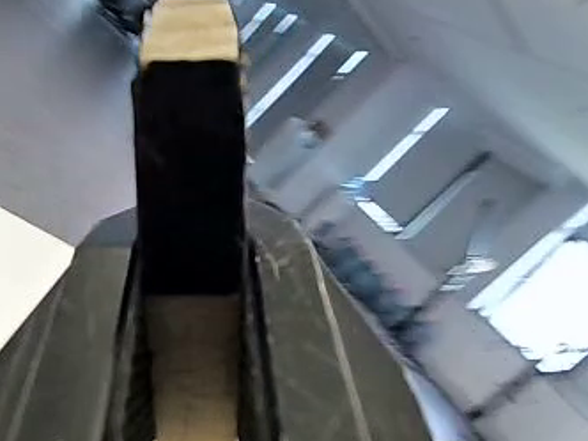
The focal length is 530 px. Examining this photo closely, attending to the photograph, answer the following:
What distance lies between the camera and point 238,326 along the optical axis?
2.87 inches

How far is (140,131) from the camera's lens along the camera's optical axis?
6.2cm

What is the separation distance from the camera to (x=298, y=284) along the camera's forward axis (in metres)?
0.07

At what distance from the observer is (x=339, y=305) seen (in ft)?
0.23

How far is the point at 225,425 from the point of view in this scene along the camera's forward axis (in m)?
0.08

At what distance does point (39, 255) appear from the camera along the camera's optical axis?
444 mm

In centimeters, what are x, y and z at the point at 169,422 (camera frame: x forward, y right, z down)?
(8.0, -1.9, 3.0)

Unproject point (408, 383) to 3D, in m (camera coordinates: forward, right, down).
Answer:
(0.061, 0.012, 0.017)

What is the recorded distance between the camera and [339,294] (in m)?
0.07

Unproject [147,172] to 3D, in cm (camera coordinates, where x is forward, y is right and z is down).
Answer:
(6.4, -1.8, -0.6)

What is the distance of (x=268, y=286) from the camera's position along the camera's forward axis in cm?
6.9

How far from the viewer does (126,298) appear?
68 millimetres
